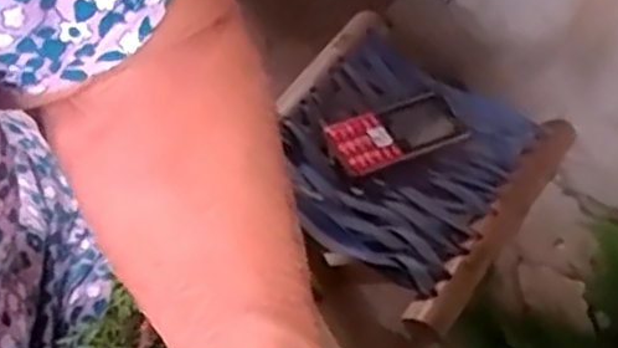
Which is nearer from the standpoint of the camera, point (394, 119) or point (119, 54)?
point (119, 54)

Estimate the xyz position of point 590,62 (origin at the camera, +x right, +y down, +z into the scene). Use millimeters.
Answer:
(332, -131, 1063)

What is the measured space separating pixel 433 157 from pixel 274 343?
530mm

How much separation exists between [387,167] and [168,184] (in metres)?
0.492

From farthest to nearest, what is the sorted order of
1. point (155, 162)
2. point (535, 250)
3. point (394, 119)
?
point (535, 250) → point (394, 119) → point (155, 162)

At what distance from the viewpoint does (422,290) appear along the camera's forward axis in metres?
0.662

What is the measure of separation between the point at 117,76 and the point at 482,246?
44.3 cm

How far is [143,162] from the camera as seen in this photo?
0.947ft

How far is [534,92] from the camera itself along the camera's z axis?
1137 mm

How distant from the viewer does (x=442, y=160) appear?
763 millimetres

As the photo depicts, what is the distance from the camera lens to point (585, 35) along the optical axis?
1055mm

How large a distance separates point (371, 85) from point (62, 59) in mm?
526

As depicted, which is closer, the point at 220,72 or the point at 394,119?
the point at 220,72

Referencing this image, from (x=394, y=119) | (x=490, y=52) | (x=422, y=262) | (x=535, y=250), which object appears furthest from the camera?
(x=490, y=52)

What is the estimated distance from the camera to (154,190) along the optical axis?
28.5 cm

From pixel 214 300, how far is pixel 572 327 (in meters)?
0.759

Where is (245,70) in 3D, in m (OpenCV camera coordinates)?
(-0.023, -0.038, 0.320)

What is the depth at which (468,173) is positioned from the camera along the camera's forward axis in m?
0.749

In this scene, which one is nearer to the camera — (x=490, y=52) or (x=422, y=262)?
(x=422, y=262)

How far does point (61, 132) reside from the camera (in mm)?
317

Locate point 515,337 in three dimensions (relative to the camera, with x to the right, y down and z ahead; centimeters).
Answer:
(21.3, 16.9, 91.6)

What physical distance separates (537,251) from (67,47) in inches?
32.38

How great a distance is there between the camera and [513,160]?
29.92 inches
